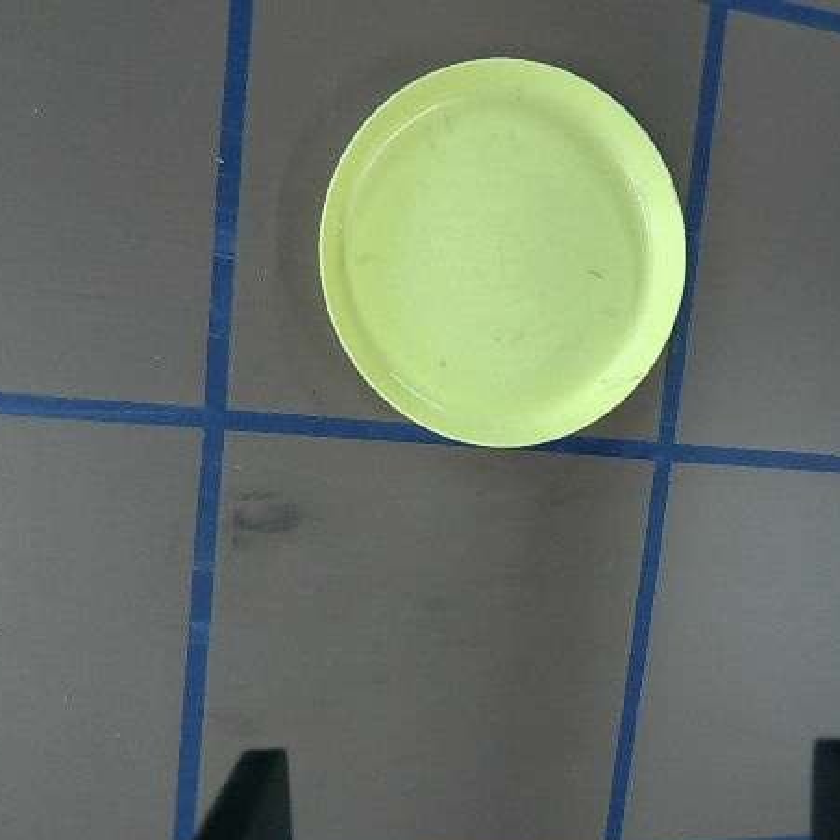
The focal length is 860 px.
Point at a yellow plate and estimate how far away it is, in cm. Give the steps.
Pixel: (502, 230)
Edge pixels: (502, 60), (502, 444)
Size in pixels = 444 − 60 = 384 px
True size ≈ 18.6 cm
Depth = focal length × true size ÷ size in pixels = 860 × 18.6 ÷ 384 = 41.7 cm
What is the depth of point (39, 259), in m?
0.384
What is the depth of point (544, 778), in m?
0.483
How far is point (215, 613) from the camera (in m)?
0.425
